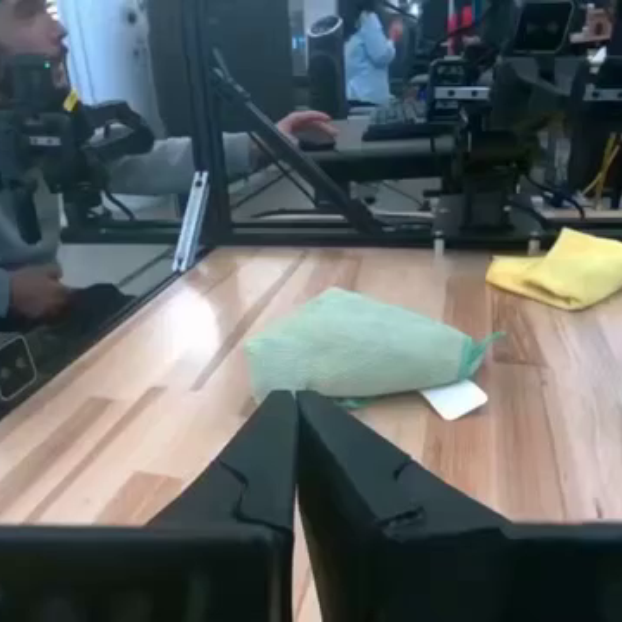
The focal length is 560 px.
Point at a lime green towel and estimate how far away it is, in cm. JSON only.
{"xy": [358, 348], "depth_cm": 40.8}
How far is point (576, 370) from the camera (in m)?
0.423
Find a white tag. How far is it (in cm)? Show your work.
Position in the image: (456, 398)
Edges: (432, 407), (484, 394)
Size in the image = sqrt((484 - 432)**2 + (407 - 394)**2) = 54 px
True size ~ 4.0 cm
Distance from the camera = focal length * true size / size in the image = 560 * 4.0 / 54 = 41.5 cm
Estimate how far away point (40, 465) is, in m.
0.389
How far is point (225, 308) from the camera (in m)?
0.604
